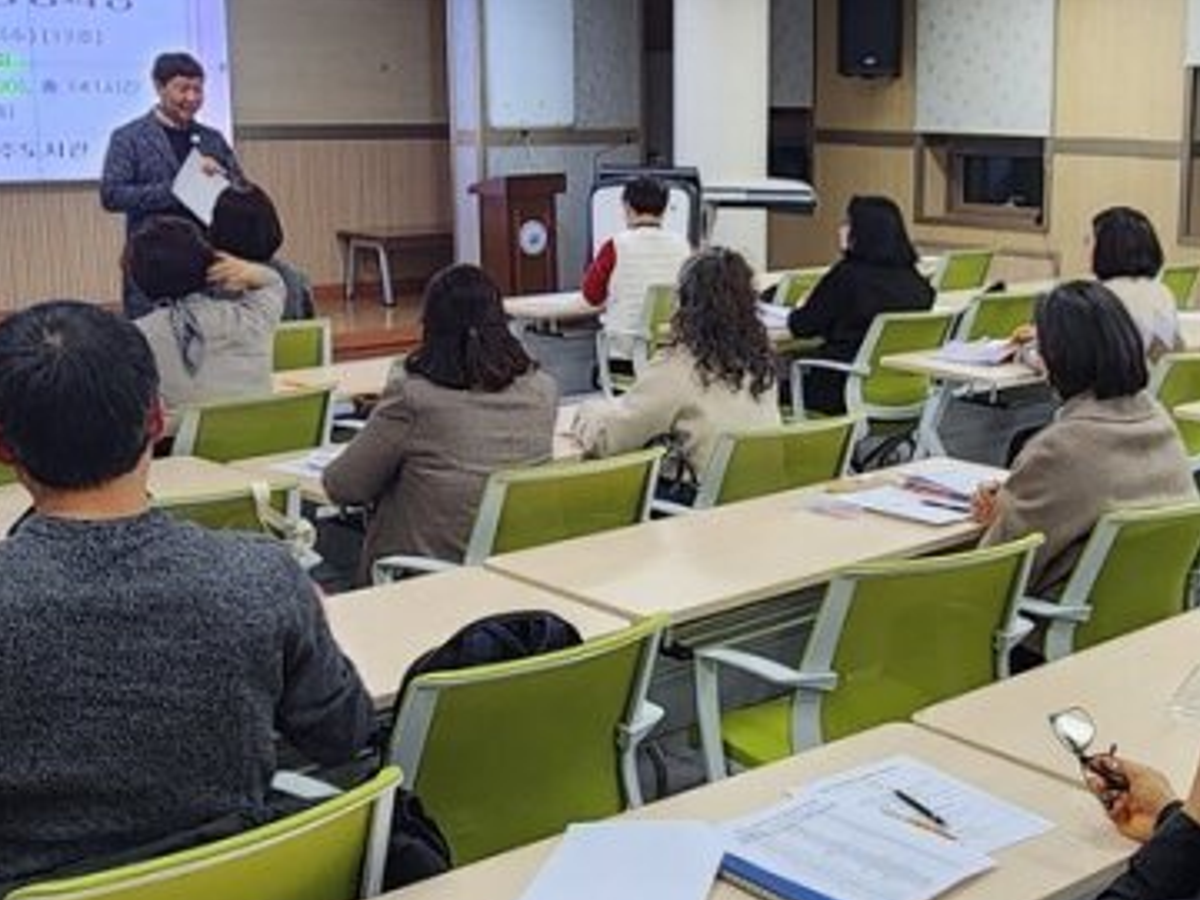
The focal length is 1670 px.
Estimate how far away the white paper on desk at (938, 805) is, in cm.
224.5
